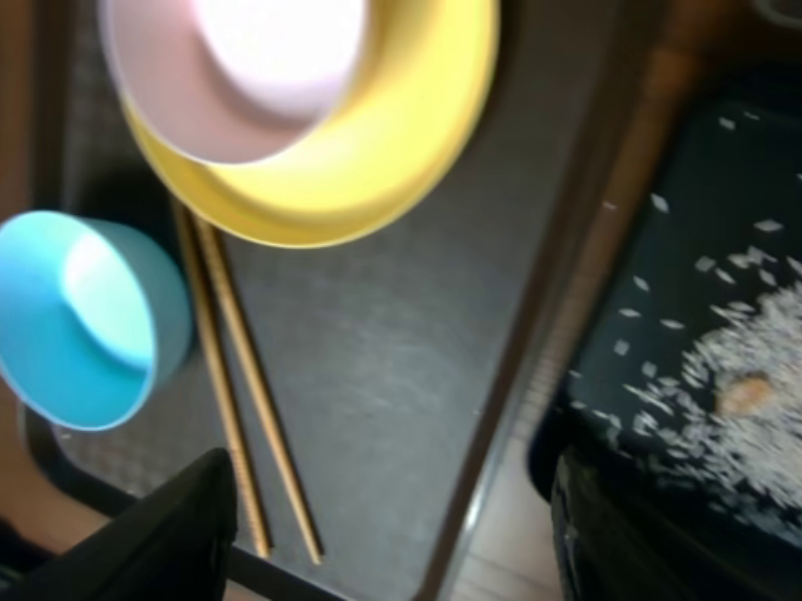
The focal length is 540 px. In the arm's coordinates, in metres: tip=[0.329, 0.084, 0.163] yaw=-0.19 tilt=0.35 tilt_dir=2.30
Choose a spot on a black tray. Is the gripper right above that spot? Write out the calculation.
Black tray: pixel (398, 368)
Spot straight below the gripper: (490, 295)
Offset right in the picture ~ -0.045 m
Offset up in the picture ~ -0.041 m
Picture right, in the arm's axes = (cos(yaw), sin(yaw)) = (cos(-0.19), sin(-0.19)) = (0.982, -0.189)
Picture up, in the arm's axes = (-sin(yaw), cos(yaw)) = (0.189, 0.982)
Move = offset right * picture right + offset up * picture up = -0.045 * (0.982, -0.189) + (-0.041) * (0.189, 0.982) = (-0.052, -0.032) m
Goal = tip + move = (0.329, 0.084) + (-0.052, -0.032) = (0.277, 0.052) m
Length of the move = sqrt((-0.052)**2 + (-0.032)**2) = 0.061 m
Lined up (within 0.02 m)? 0.061 >= 0.02, so no
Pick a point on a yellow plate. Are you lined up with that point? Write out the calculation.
Yellow plate: pixel (304, 199)
Spot straight below the gripper: (490, 295)
Offset right in the picture ~ -0.093 m
Offset up in the picture ~ 0.043 m
Picture right, in the arm's axes = (cos(yaw), sin(yaw)) = (cos(-0.19), sin(-0.19)) = (0.982, -0.189)
Picture up, in the arm's axes = (-sin(yaw), cos(yaw)) = (0.189, 0.982)
Move = offset right * picture right + offset up * picture up = -0.093 * (0.982, -0.189) + 0.043 * (0.189, 0.982) = (-0.083, 0.060) m
Goal = tip + move = (0.329, 0.084) + (-0.083, 0.060) = (0.246, 0.144) m
Length of the move = sqrt((-0.083)**2 + 0.060**2) = 0.102 m
Lined up (within 0.02 m)? 0.102 >= 0.02, so no
